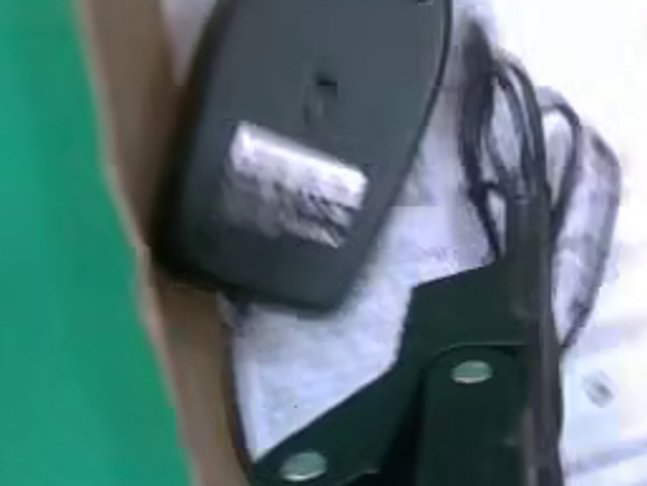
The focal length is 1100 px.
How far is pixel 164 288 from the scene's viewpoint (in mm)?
289

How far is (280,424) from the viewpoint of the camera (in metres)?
0.291

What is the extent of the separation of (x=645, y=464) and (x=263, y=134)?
145mm

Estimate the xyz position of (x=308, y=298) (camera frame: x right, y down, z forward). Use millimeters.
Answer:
(-3, 14, 286)

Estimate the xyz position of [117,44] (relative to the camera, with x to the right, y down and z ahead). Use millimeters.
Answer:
(-51, -51, 297)

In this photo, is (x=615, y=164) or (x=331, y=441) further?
(x=615, y=164)

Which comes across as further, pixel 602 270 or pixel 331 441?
pixel 602 270

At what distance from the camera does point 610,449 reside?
31.1 centimetres

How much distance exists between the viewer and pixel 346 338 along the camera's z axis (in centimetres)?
29.8

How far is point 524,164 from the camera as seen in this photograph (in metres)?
0.311

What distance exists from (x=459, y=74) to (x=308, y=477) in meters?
0.234

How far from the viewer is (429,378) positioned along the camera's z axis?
0.360 feet

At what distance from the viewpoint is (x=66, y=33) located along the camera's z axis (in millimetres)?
299

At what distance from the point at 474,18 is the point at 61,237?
12.9 cm

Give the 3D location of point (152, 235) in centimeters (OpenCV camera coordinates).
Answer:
(-4.0, -0.2, 28.5)

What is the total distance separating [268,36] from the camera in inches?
11.15

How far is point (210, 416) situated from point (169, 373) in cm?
1.5

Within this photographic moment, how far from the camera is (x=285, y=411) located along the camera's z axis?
11.48 inches

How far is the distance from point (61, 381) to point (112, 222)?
4.1 cm

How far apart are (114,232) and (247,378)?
49 millimetres
